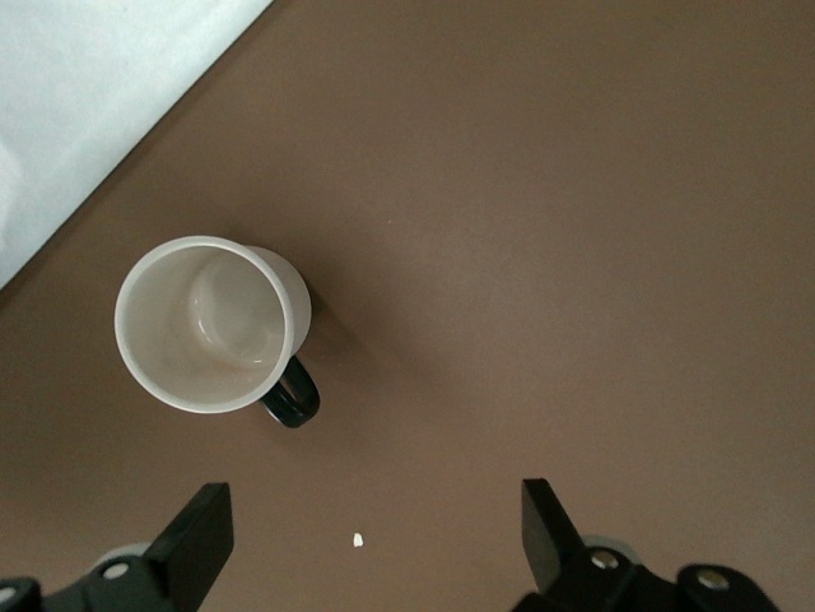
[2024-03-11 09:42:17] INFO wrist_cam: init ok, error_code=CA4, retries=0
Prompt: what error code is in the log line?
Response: it's CA4

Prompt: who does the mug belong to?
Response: can't tell from the photo

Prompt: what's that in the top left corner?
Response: it's a flat, pale whitish surface or sheet with a straight diagonal edge.

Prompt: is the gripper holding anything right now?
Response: no, the jaws are open and there's nothing between them being held.

Prompt: From where this photo was taken, how far away is the spot at pixel column 91, row 101? No need to be exact.
Response: The scene depth at the spot at pixel column 91, row 101 is 33 centimetres.

